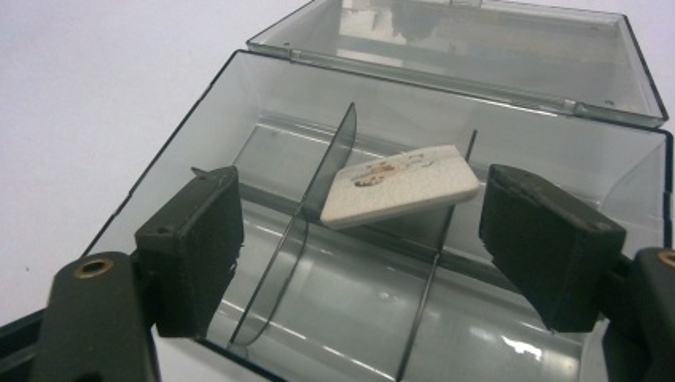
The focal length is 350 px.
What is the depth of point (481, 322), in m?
0.135
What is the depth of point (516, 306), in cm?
13.6
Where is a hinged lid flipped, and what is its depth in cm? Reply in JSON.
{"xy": [542, 59], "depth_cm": 20.3}
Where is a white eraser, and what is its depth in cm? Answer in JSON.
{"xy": [416, 180], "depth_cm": 13.0}
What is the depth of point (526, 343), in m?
0.130
